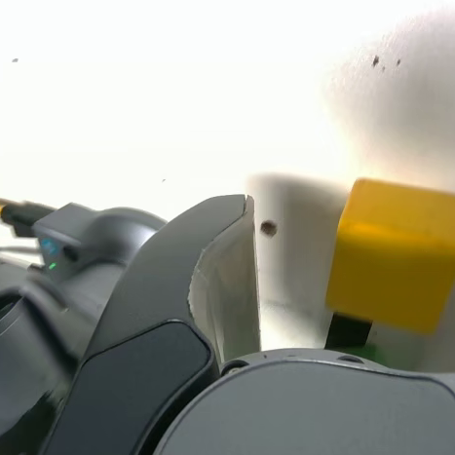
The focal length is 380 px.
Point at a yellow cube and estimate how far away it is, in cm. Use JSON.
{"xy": [400, 246], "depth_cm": 12.4}
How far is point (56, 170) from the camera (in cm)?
22.7
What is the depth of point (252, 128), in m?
0.167
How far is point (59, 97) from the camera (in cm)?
20.0
